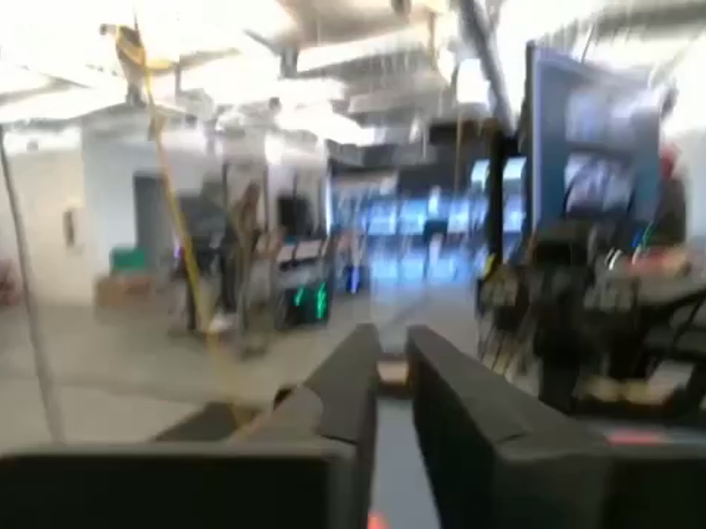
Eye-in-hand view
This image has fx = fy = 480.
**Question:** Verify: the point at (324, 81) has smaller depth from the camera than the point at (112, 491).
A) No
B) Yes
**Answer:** A

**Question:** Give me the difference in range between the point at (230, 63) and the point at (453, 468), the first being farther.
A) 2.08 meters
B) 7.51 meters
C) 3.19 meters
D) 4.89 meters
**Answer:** D

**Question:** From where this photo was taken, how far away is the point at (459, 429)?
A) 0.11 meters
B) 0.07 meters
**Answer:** B

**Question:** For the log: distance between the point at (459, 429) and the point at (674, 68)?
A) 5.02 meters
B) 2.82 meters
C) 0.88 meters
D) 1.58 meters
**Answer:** A

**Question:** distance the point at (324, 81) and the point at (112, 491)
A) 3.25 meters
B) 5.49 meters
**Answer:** B

